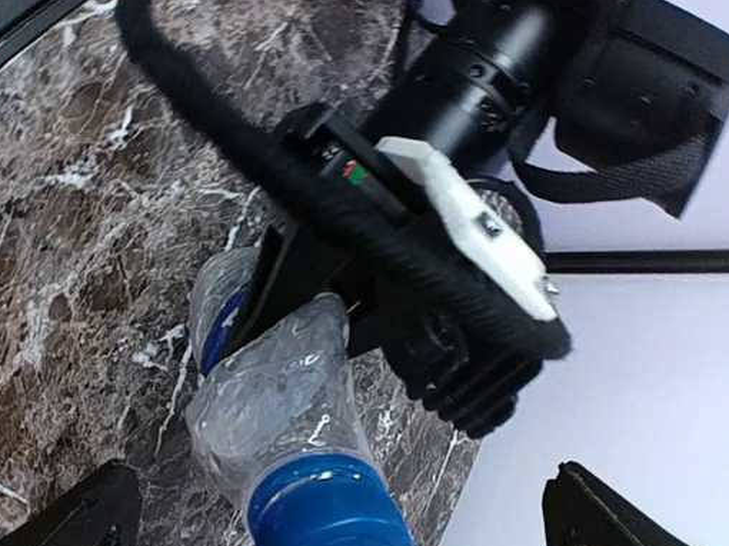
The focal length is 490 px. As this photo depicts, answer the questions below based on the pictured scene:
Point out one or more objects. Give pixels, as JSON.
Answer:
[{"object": "clear bottle", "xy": [273, 396]}]

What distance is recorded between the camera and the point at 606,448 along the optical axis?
60.7 centimetres

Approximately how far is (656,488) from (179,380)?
1.965 ft

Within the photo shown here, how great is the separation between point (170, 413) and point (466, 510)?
510 millimetres

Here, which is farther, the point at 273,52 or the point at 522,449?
the point at 522,449

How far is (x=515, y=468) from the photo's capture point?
66.0cm

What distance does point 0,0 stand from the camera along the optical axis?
20.2 centimetres

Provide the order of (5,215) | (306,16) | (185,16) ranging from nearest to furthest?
(5,215)
(185,16)
(306,16)

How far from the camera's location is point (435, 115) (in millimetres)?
164

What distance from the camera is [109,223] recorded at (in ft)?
0.90

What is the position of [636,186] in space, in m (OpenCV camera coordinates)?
(0.091, -0.028, 0.145)

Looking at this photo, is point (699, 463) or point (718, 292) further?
point (718, 292)

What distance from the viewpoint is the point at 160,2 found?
0.946 ft

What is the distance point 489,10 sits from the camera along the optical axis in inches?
6.58

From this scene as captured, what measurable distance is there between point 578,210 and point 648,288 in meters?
0.18

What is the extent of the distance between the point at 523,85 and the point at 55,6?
277 millimetres

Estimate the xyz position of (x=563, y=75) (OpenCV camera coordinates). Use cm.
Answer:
(7.1, -6.9, 15.4)

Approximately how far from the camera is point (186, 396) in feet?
1.05
